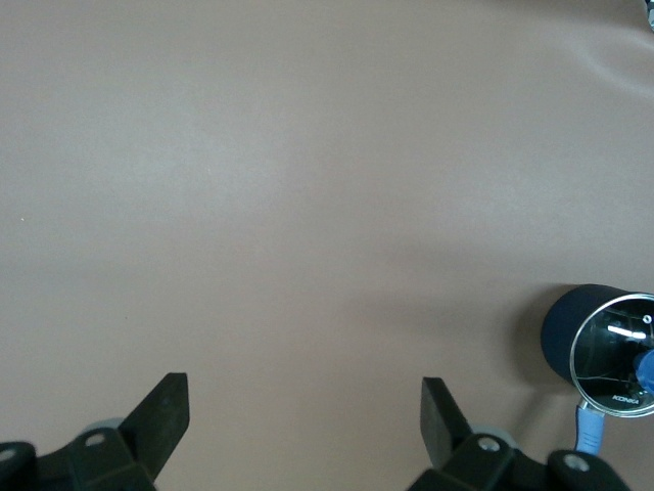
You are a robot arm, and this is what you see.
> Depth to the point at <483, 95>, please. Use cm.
about 57.7 cm
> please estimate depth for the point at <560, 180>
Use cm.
about 59.1 cm
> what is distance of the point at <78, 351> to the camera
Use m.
about 0.606 m
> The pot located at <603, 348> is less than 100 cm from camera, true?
yes
